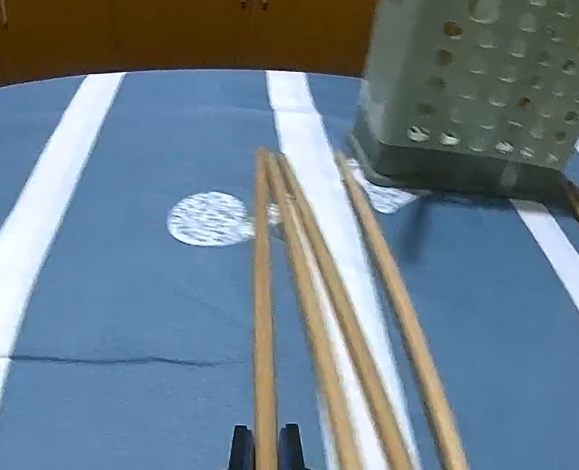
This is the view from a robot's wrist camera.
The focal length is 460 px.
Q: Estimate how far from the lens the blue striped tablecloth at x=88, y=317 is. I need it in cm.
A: 15.1 cm.
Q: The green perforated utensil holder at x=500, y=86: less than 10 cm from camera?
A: Nope.
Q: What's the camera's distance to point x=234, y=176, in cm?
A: 22.7 cm.
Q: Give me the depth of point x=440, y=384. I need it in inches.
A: 5.6 in.
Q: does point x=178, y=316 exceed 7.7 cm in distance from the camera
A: Yep.
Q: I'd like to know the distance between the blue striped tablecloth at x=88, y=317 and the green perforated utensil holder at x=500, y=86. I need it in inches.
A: 8.3 in.
